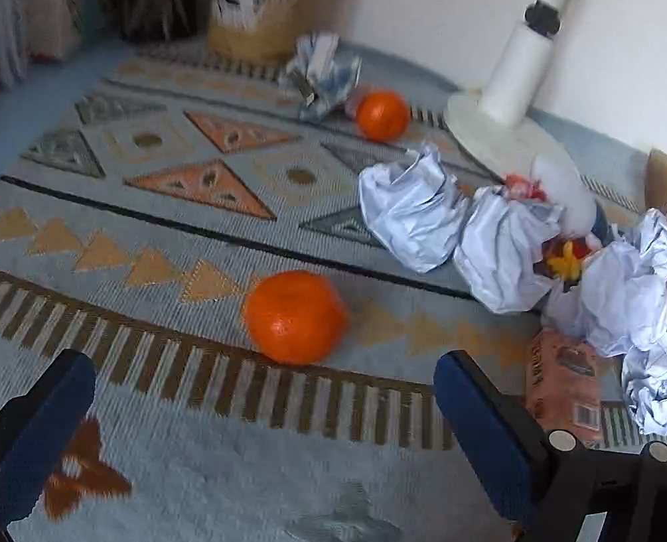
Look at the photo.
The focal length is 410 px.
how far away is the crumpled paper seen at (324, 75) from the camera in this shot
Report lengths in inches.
10.1 inches.
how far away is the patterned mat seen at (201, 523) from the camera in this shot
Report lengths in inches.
4.2 inches.
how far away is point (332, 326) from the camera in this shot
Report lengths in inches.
5.5 inches.
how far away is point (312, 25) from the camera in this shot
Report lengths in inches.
14.0 inches.
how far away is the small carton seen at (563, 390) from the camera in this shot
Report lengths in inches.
6.3 inches.
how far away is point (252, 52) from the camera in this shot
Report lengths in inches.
11.6 inches.
